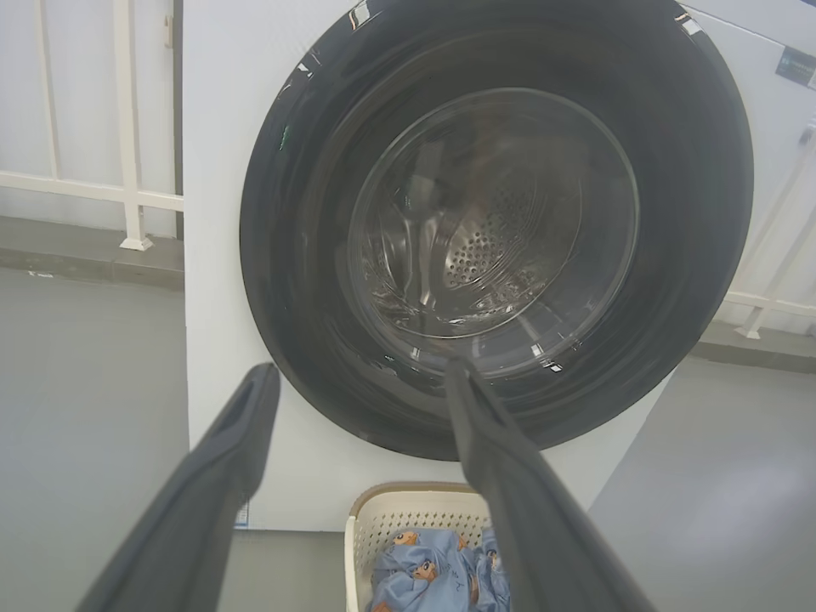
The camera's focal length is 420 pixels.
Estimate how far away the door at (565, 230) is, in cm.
37.6
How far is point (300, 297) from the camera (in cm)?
38.9
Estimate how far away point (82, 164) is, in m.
1.02
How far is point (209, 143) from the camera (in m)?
0.34
